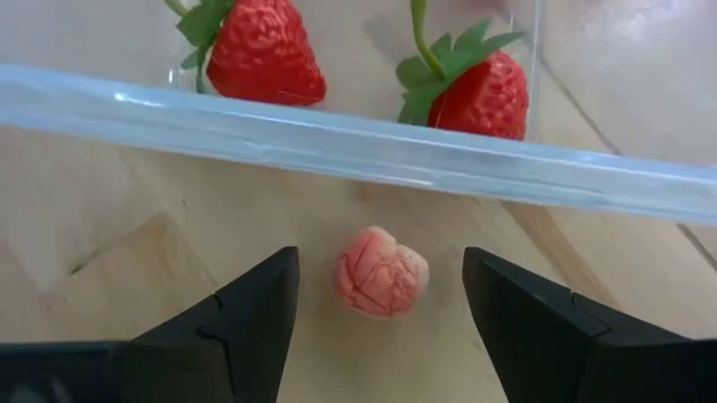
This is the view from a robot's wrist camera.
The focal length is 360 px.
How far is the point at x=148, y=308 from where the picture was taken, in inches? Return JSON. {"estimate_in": 4.3}
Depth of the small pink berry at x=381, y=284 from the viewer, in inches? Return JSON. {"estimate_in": 3.6}
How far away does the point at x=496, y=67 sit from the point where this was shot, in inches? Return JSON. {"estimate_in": 3.6}
